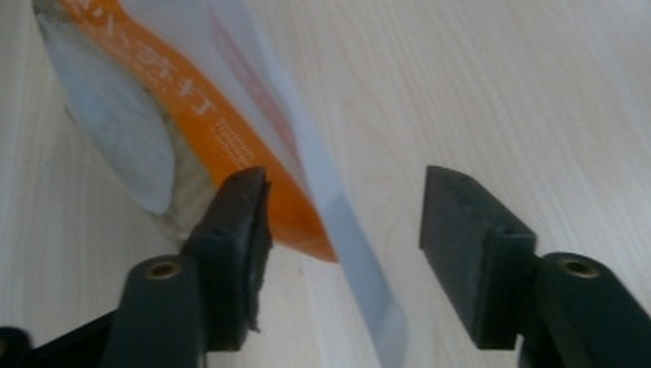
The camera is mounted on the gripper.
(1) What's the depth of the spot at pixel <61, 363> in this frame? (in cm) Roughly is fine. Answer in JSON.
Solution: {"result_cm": 6}
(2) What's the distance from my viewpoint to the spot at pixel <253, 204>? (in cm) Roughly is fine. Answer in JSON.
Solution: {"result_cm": 8}
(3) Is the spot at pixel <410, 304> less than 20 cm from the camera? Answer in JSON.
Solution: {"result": false}
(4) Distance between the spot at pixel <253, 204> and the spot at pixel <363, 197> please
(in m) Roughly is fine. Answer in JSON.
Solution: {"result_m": 0.18}
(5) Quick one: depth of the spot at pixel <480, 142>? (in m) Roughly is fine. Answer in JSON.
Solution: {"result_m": 0.30}
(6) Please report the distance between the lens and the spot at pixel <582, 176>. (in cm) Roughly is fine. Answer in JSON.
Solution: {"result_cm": 30}
